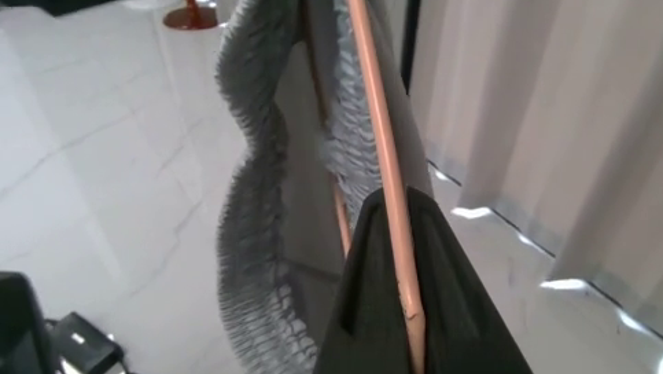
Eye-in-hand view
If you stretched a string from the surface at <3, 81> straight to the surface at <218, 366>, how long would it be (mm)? My estimate is 2158 millimeters.
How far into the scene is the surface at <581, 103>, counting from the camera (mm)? Maybe 1188 millimeters.
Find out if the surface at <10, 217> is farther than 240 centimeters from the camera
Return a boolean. false
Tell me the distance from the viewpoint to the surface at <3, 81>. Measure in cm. Close to 244.8 centimeters.
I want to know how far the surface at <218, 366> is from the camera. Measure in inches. Somewhere near 46.6 inches.
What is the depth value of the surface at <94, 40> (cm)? Close to 285.8 centimeters.
